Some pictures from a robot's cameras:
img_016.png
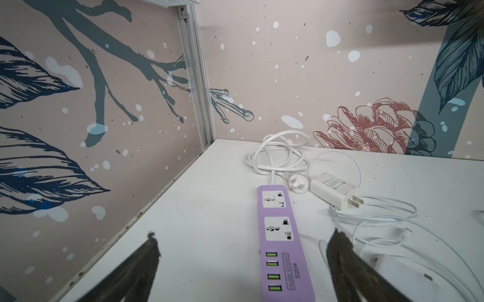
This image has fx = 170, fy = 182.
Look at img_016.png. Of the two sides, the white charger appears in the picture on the right.
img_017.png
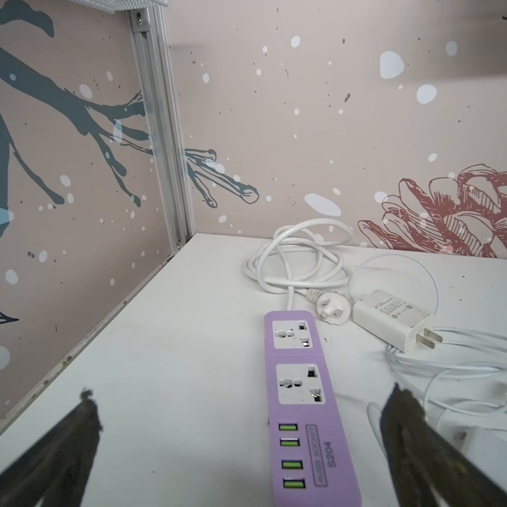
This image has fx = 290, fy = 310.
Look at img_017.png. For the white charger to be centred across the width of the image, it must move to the left.
